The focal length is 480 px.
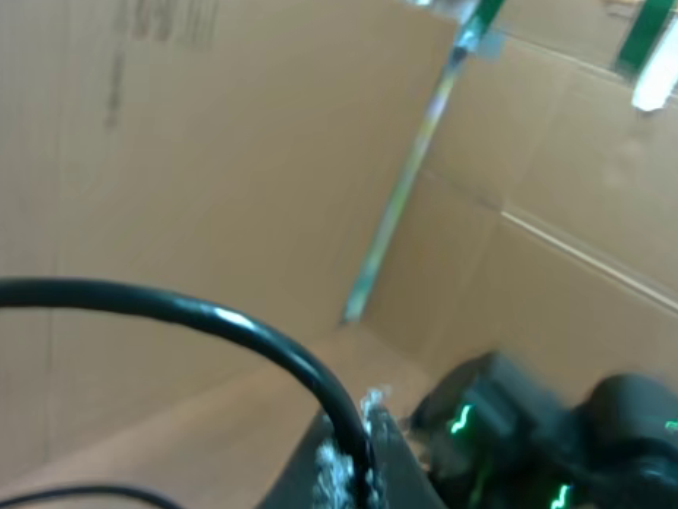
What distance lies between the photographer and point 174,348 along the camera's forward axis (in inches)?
31.58

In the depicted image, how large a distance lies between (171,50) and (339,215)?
49.0 cm

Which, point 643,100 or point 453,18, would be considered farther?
point 453,18

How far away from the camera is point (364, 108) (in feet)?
2.685

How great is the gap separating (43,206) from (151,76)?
0.180 meters

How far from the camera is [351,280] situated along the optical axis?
114.5 centimetres

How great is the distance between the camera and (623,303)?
850 millimetres

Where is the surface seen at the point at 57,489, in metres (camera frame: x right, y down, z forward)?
(-0.396, 0.331, 0.679)

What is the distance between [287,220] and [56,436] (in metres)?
0.477

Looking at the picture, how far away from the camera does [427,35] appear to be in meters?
0.838

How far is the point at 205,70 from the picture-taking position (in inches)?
22.08

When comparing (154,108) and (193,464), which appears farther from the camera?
(193,464)

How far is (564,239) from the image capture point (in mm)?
895

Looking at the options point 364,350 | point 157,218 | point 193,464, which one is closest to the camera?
point 157,218

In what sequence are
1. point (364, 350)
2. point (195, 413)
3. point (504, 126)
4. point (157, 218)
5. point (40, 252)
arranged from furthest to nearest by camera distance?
point (364, 350), point (504, 126), point (195, 413), point (157, 218), point (40, 252)

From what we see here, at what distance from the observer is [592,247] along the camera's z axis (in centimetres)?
86.6

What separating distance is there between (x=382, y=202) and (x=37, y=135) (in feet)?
2.287

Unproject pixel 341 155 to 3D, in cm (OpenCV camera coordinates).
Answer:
(0.5, -17.5, 84.8)

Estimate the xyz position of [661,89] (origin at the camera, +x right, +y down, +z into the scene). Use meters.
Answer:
(0.534, -0.273, 0.757)

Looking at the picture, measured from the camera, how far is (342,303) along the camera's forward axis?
3.869 ft

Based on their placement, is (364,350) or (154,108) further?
(364,350)

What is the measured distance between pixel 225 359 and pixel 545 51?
2.714ft

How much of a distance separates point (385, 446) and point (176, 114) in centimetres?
56.8
